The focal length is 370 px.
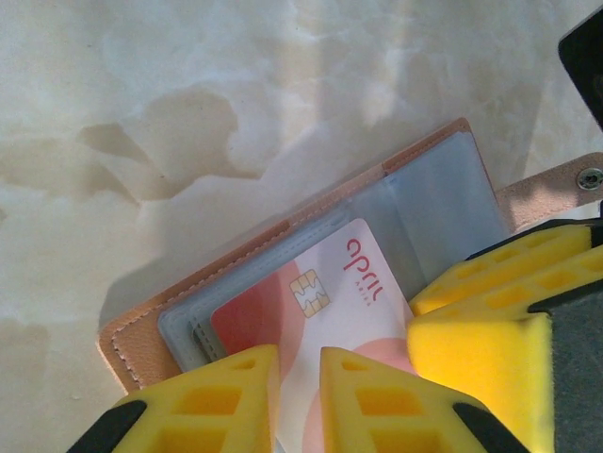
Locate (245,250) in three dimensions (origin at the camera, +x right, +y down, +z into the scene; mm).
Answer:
(-14, 6, 104)

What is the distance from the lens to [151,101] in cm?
9.4

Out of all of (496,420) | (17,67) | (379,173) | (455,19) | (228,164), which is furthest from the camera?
(455,19)

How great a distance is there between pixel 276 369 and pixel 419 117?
11.3 cm

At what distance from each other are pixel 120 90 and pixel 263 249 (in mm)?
54

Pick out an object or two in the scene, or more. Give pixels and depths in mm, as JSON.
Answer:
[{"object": "pink card", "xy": [339, 284], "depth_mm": 107}, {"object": "counter", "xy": [140, 113], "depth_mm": 93}, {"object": "holder", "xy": [433, 197], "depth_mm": 143}]

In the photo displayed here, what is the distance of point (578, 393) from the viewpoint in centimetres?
7.9

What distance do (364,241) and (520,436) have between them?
6.1 centimetres

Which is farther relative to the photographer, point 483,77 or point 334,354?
point 483,77

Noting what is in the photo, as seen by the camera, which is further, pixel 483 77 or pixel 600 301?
pixel 483 77

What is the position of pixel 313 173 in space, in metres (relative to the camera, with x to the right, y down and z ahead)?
(0.006, -0.018, 0.120)

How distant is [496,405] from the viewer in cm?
8.8

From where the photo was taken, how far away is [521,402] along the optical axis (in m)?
0.082

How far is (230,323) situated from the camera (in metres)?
0.092

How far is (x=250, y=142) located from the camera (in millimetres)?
108

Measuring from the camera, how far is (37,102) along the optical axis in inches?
3.19

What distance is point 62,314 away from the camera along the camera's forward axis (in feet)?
0.267

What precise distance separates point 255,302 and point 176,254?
0.078 feet
